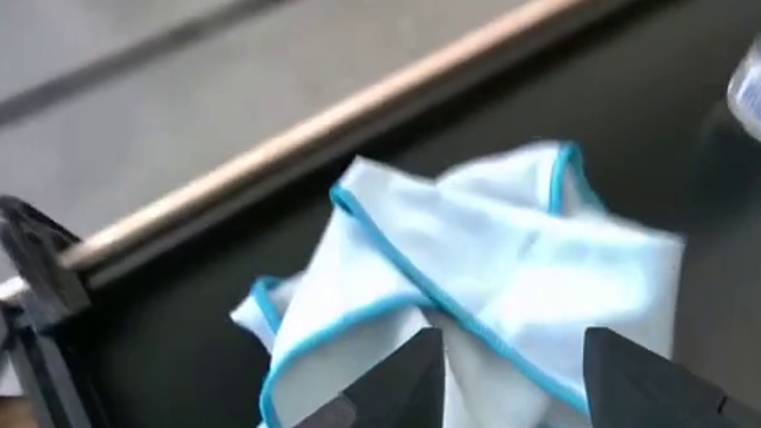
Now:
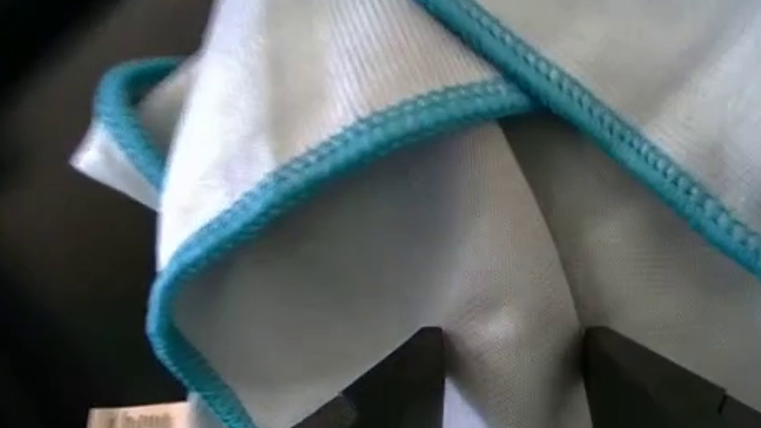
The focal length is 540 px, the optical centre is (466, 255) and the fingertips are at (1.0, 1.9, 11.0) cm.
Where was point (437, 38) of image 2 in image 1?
[399, 275]
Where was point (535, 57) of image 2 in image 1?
[436, 286]
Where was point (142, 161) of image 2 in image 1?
[270, 316]
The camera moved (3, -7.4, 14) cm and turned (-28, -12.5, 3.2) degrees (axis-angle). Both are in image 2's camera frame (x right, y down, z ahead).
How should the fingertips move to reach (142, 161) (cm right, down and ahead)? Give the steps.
Match in image 1: (270, 316)
Lens distortion: small
Without the rotation = (270, 316) rotated by (28, 12.5, -3.2) degrees = (386, 53)
Parallax in x = 386 − 142 = 244 px
Pixels from centre = 386 − 466 = -80 px
Depth = (focal length × move right − pixels from centre × move ahead) / parallax = (540 × 3 − (-80) × 14) / 244 = (1620 − (-1120)) / 244 = 2740 / 244 = 11.2 cm
Right of the camera = (x − centre x) × depth / focal length = (142 − 466) × 11.2 / 540 = -6.7 cm
Down from the camera = (y − centre y) × depth / focal length = (161 − 255) × 11.2 / 540 = -1.9 cm
Offset = (right, down, depth) − fingertips = (-6.7, -1.9, 11.2) − (1.0, 1.9, 11.0) = (-7.7, -3.8, 0.2) cm
Between the fingers? no
